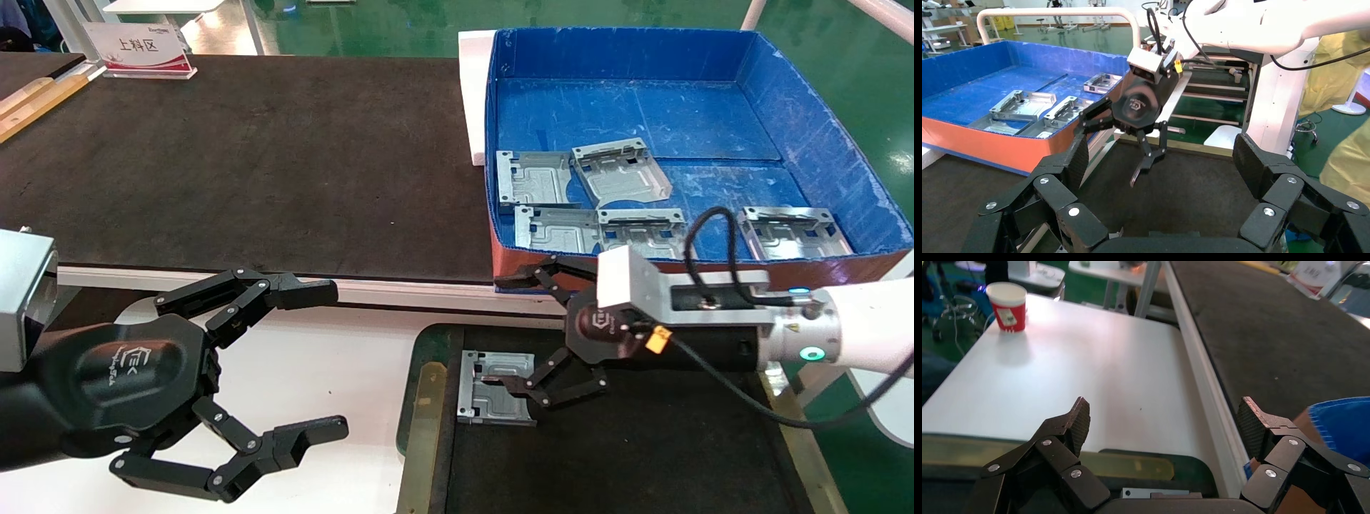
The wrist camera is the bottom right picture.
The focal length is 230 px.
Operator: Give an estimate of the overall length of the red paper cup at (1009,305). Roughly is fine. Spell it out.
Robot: Twelve centimetres
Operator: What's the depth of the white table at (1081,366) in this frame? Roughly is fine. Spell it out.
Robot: Fifty-nine centimetres
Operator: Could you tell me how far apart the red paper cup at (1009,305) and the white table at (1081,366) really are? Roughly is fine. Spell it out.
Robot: Twenty-two centimetres
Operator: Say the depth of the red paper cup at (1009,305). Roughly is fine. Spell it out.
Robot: Fifty-five centimetres
